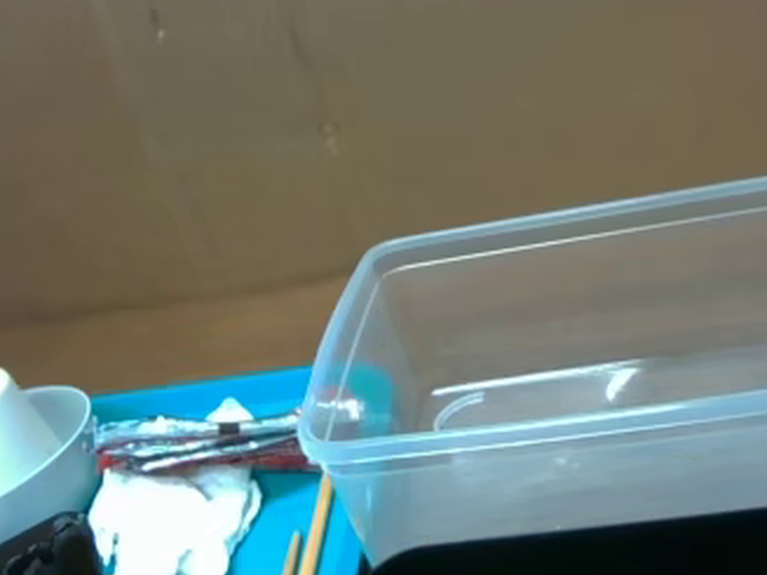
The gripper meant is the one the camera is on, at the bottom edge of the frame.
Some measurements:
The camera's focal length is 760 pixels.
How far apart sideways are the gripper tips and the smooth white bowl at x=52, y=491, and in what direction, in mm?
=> Left 210 mm.
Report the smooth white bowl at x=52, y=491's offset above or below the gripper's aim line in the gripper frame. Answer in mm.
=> Down 189 mm.
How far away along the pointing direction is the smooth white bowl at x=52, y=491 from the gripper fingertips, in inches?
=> About 9.2 in.
